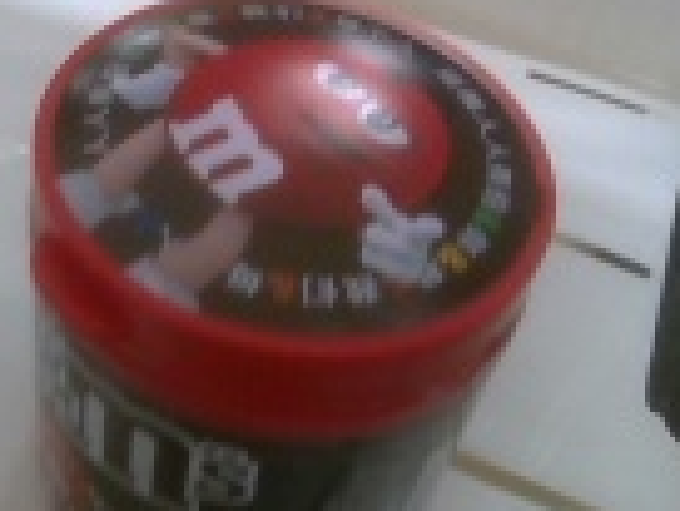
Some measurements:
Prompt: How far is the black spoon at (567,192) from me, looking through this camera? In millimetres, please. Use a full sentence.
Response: I can't see the black spoon here.

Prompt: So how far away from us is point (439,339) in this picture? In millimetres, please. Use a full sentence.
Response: From where the picture was taken, point (439,339) is about 119mm away.

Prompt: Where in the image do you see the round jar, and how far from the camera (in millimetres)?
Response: (275,315), 114mm

